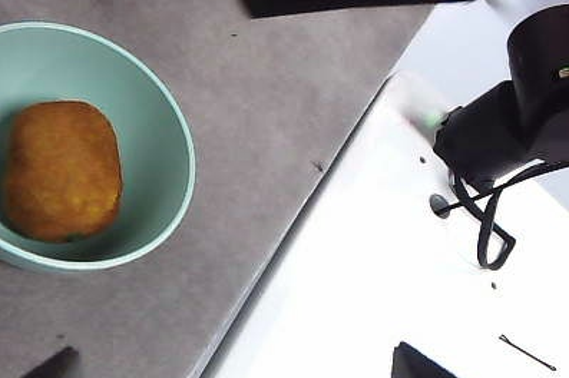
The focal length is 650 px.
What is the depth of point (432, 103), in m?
0.52
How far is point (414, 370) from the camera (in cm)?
10.8
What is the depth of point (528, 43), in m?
0.40
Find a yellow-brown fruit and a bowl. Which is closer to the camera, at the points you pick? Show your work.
Yellow-brown fruit: pixel (62, 169), depth ≈ 29.1 cm
Bowl: pixel (146, 122), depth ≈ 32.8 cm
Depths: 29.1 < 32.8
Closer: yellow-brown fruit
